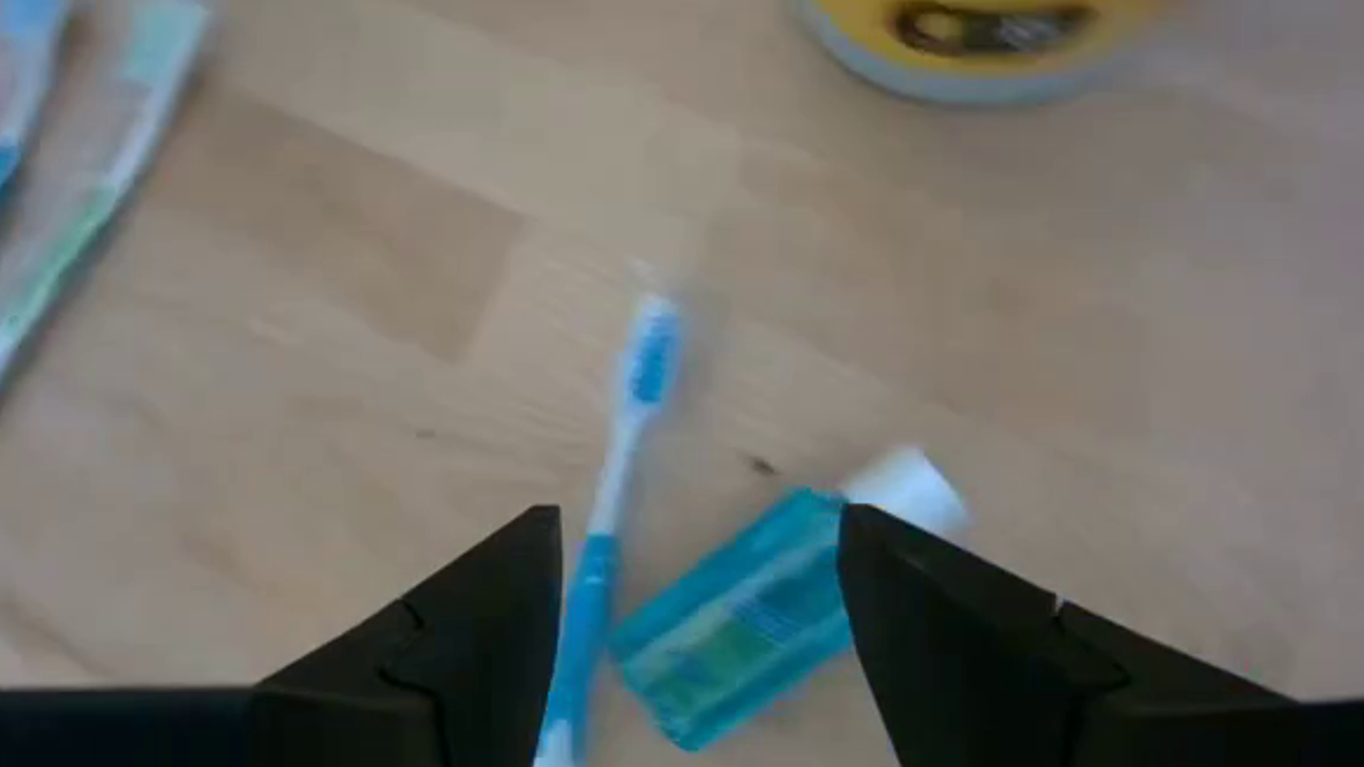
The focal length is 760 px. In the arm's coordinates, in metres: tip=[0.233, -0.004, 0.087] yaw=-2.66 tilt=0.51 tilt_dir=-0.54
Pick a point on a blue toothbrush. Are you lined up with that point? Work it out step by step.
Blue toothbrush: pixel (612, 507)
Going straight down, the gripper lands at: (767, 498)
Gap right in the image ~ -0.041 m
Gap up in the image ~ -0.003 m
Image right, in the arm's axes = (cos(yaw), sin(yaw)) = (cos(-2.66), sin(-2.66)) = (-0.886, -0.463)
Image up, in the arm's axes = (-sin(yaw), cos(yaw)) = (0.463, -0.886)
Move = gap right * image right + gap up * image up = -0.041 * (-0.886, -0.463) + (-0.003) * (0.463, -0.886) = (0.035, 0.022) m
Goal = tip + move = (0.233, -0.004) + (0.035, 0.022) = (0.268, 0.018) m
Length of the move = sqrt(0.035**2 + 0.022**2) = 0.041 m
Lined up (within 0.02 m)? 0.041 >= 0.02, so no
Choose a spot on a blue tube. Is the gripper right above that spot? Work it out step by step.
Blue tube: pixel (753, 617)
Going straight down, the gripper lands at: (767, 498)
Gap right in the image ~ -0.002 m
Gap up in the image ~ -0.028 m
Image right, in the arm's axes = (cos(yaw), sin(yaw)) = (cos(-2.66), sin(-2.66)) = (-0.886, -0.463)
Image up, in the arm's axes = (-sin(yaw), cos(yaw)) = (0.463, -0.886)
Move = gap right * image right + gap up * image up = -0.002 * (-0.886, -0.463) + (-0.028) * (0.463, -0.886) = (-0.011, 0.026) m
Goal = tip + move = (0.233, -0.004) + (-0.011, 0.026) = (0.222, 0.022) m
Length of the move = sqrt((-0.011)**2 + 0.026**2) = 0.028 m
Lined up (within 0.02 m)? 0.028 >= 0.02, so no
